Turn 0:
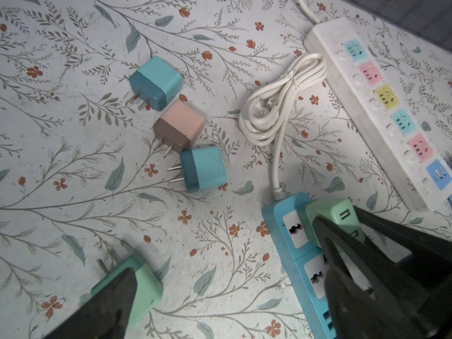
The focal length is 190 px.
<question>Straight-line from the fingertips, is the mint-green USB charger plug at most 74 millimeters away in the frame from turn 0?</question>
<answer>no</answer>
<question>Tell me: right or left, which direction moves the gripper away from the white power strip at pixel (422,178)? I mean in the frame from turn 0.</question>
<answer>left</answer>
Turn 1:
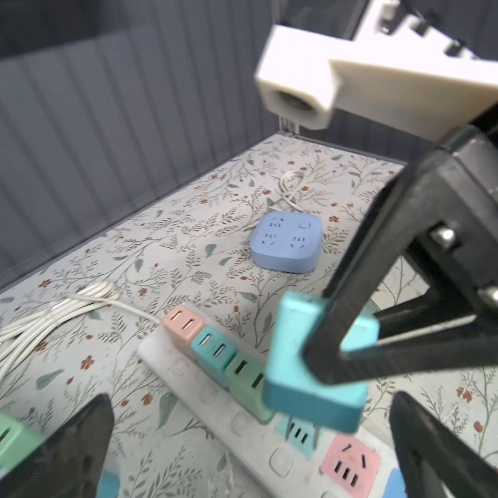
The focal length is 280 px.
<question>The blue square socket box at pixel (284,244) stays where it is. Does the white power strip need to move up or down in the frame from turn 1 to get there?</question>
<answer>up</answer>
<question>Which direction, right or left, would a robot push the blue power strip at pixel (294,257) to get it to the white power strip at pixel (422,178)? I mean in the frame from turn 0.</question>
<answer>right</answer>
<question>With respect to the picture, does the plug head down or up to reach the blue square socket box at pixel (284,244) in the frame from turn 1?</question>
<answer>up</answer>
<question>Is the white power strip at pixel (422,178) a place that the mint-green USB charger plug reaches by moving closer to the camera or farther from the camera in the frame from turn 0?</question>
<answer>farther</answer>
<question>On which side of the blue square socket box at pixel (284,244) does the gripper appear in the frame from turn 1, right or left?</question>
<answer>left</answer>
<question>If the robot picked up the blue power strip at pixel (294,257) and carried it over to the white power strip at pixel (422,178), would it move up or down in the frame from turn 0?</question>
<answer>up</answer>
